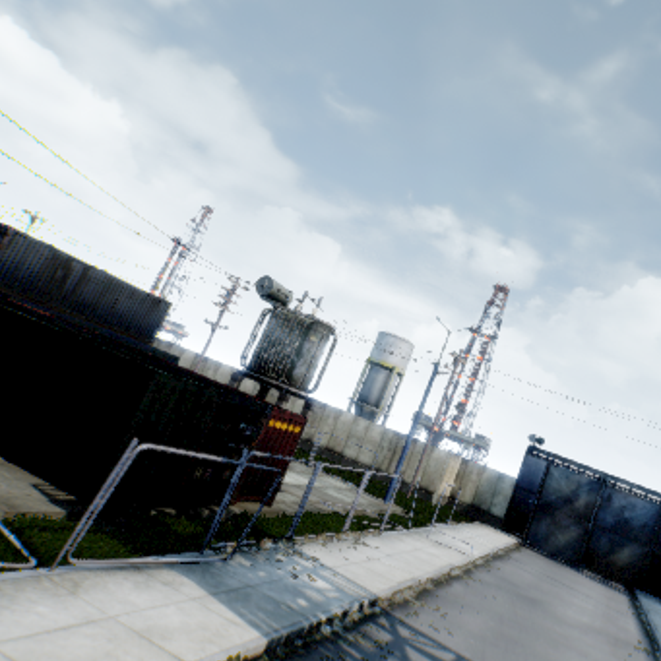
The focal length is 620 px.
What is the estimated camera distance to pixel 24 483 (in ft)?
46.3

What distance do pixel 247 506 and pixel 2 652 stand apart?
12.3 m

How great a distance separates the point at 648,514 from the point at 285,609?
35.0 m

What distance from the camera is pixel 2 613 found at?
8490 mm

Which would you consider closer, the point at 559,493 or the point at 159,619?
the point at 159,619

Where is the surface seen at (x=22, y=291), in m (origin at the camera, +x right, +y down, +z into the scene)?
(-14.90, -2.11, 33.90)

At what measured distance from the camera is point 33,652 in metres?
7.84

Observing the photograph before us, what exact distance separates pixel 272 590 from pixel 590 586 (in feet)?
85.9

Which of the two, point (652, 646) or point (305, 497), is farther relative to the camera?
point (652, 646)

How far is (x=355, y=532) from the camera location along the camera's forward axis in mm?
20982

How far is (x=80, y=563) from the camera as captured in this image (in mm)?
10444

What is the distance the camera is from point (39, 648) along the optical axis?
7.96 meters

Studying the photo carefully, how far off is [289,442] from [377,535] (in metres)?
4.92

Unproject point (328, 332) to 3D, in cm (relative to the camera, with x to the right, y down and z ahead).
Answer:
(15, 1, 2452)

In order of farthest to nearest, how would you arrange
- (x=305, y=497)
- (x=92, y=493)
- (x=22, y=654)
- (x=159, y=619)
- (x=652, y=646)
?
(x=652, y=646) → (x=305, y=497) → (x=92, y=493) → (x=159, y=619) → (x=22, y=654)

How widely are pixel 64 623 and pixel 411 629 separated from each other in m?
8.06

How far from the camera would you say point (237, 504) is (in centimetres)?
1952

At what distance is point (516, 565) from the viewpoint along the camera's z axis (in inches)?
1185

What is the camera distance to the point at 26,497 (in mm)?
13276

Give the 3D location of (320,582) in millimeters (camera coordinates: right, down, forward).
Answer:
(-51, 5588, 14516)

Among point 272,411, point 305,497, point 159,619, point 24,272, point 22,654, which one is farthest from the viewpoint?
point 24,272

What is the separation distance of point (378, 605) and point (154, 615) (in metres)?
6.75

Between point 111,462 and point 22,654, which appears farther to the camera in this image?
point 111,462
